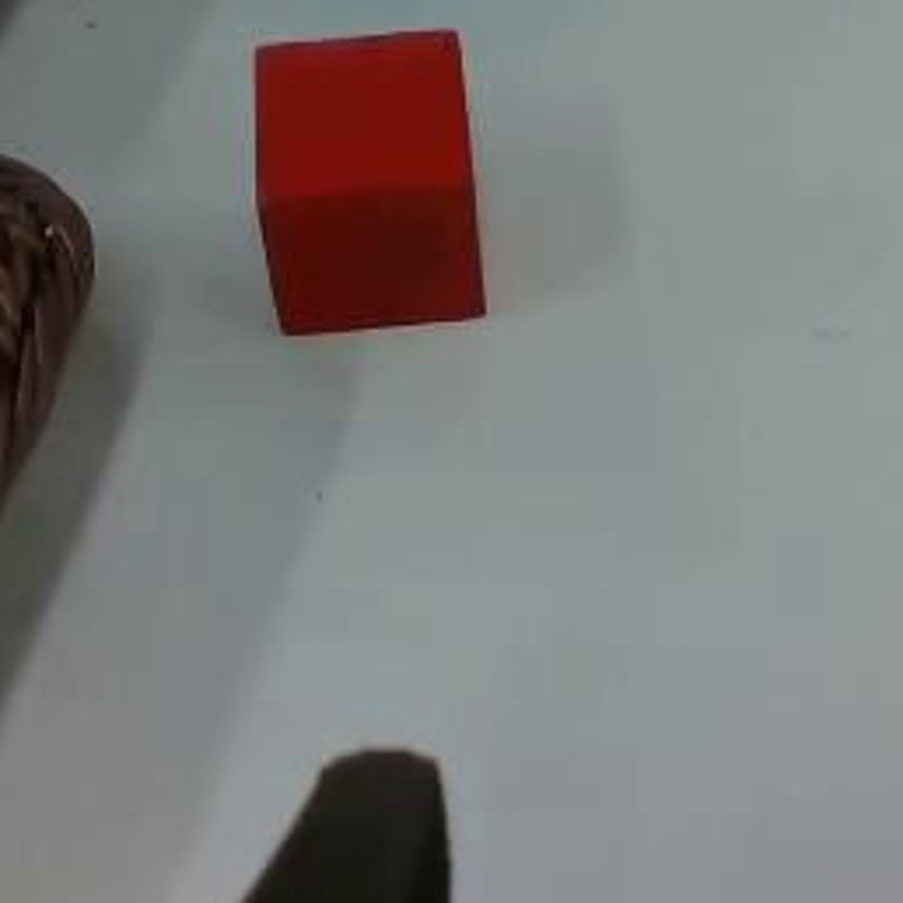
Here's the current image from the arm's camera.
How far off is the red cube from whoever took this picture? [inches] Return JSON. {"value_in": 18.2}
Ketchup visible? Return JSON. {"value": false}
